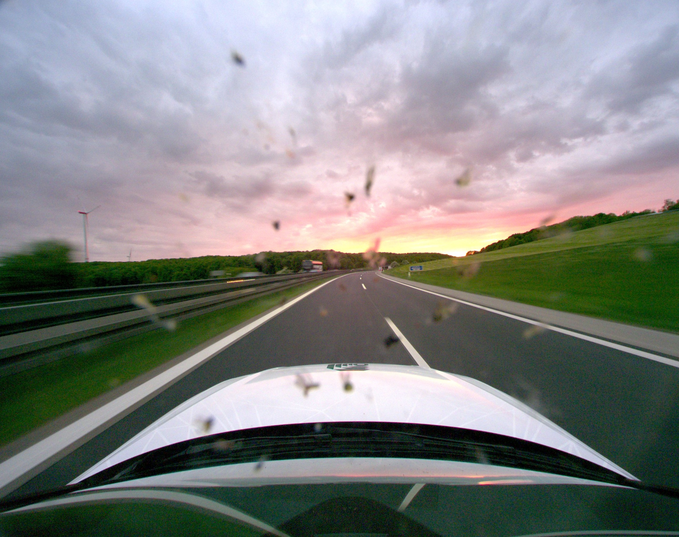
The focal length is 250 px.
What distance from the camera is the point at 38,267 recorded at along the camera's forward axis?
55.2 feet

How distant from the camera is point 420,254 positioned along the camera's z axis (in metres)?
40.0

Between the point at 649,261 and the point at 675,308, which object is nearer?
the point at 675,308

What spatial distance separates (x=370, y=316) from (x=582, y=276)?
22.9m

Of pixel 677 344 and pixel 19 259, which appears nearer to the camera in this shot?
pixel 677 344

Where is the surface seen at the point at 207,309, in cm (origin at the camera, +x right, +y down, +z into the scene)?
(-357, 109, 664)

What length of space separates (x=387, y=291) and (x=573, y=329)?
1040cm

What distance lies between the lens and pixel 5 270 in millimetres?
16427

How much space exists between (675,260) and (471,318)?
29.8 m

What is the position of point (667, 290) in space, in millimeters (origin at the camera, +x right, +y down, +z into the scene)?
(14880, 1050, 11678)

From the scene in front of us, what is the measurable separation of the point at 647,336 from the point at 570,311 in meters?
3.39

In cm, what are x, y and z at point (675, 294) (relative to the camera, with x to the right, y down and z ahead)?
(1428, 117, 1094)

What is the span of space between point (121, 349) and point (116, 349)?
0.12 metres

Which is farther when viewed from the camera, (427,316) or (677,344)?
(427,316)

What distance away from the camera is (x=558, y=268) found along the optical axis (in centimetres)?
2915

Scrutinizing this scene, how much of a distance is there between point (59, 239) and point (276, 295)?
19.9m

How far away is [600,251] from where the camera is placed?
1800 inches

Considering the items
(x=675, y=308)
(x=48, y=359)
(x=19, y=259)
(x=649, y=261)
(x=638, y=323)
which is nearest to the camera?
(x=48, y=359)

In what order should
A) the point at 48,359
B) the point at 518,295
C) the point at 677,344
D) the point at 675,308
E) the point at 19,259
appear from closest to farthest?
the point at 48,359, the point at 677,344, the point at 675,308, the point at 518,295, the point at 19,259

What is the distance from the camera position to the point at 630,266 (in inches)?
906

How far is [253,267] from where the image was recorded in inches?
1988

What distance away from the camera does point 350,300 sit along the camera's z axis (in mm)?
12077

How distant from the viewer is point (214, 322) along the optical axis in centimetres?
696
